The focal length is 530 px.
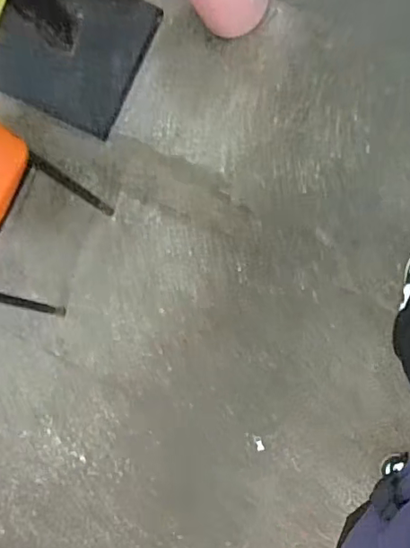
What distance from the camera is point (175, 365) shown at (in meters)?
1.501

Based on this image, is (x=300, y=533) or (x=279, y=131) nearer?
(x=300, y=533)

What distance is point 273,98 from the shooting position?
5.032ft

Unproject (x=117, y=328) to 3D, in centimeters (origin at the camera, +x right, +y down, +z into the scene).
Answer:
(-24.7, 16.3, 156.8)

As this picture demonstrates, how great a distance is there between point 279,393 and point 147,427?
1.290ft

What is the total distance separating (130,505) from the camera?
1464 mm

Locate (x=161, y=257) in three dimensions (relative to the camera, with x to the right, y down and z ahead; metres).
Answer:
(-0.114, -0.036, 1.549)

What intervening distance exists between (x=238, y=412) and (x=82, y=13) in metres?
1.143

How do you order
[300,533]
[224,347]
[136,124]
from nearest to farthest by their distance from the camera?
1. [300,533]
2. [224,347]
3. [136,124]

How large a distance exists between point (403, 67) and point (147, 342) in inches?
38.58

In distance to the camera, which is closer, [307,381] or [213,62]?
[307,381]

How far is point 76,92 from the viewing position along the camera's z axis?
5.511 ft

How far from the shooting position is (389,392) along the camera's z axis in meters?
1.286

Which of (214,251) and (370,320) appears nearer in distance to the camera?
(370,320)

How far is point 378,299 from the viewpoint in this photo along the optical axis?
4.409 feet

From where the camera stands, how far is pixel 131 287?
61.85 inches

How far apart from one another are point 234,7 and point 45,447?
126.5 cm

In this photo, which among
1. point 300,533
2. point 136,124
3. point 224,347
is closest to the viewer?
point 300,533

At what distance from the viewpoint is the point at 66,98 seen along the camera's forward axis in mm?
1695

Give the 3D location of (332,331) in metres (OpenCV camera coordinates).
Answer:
(0.335, 0.149, 1.372)

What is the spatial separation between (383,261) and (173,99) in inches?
28.99

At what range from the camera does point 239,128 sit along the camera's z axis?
5.094ft

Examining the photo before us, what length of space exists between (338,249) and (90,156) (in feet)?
2.499
